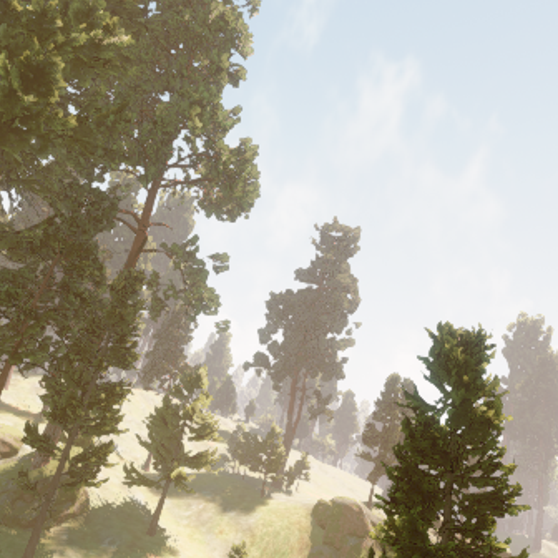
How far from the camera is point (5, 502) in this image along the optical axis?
42165 mm

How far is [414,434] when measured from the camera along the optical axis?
2292 centimetres

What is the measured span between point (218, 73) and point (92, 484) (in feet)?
123

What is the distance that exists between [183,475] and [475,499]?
30.2 metres

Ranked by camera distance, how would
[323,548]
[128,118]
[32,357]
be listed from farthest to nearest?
1. [323,548]
2. [128,118]
3. [32,357]

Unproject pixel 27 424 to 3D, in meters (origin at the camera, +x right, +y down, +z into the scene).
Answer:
(-19.09, 11.14, 38.66)

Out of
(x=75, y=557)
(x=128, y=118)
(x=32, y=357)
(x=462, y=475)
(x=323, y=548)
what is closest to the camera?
(x=462, y=475)

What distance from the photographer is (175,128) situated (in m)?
49.6

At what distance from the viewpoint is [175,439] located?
51810 millimetres

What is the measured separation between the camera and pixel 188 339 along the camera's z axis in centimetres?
7641

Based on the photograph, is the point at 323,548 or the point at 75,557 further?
the point at 323,548

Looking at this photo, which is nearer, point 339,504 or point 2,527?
point 2,527

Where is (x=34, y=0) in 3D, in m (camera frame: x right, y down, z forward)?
(-18.29, -20.45, 40.73)

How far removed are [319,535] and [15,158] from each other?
46483 mm

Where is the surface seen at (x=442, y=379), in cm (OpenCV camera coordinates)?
(770, 486, 2513)

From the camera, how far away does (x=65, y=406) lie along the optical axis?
127ft

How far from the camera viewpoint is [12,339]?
128ft

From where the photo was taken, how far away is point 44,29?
137ft

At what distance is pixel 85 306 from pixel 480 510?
99.6 feet

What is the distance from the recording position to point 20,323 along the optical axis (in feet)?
136

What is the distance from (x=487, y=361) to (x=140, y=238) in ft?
124

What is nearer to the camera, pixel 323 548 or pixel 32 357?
pixel 32 357

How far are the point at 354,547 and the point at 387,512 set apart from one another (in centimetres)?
3187
